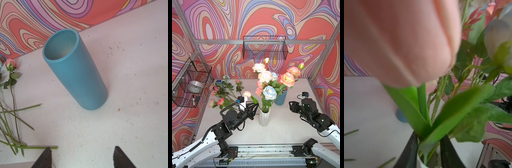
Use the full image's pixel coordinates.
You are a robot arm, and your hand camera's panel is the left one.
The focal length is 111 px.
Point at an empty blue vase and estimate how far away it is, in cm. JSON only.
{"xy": [77, 73], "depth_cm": 20.2}
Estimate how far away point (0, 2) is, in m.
0.464
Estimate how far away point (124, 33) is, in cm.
42.9
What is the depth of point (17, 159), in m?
0.382
